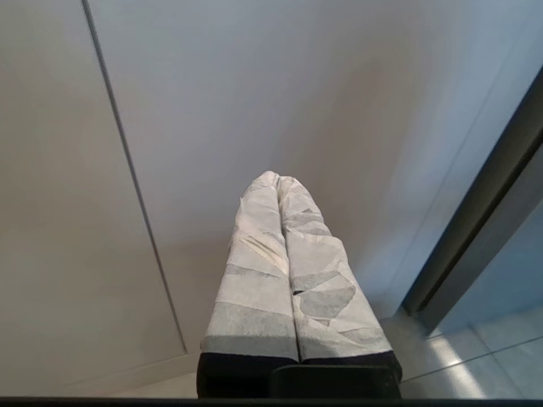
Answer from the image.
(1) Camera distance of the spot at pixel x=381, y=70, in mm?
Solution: It's 426 mm away.
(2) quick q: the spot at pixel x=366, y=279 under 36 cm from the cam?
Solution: Nope.
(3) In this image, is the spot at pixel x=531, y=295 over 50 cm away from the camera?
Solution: Yep.
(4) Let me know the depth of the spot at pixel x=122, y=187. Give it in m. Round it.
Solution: 0.41 m.
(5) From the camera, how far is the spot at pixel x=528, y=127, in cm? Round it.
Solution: About 58 cm.
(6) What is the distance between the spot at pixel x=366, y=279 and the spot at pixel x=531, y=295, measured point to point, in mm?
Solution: About 469 mm apart.
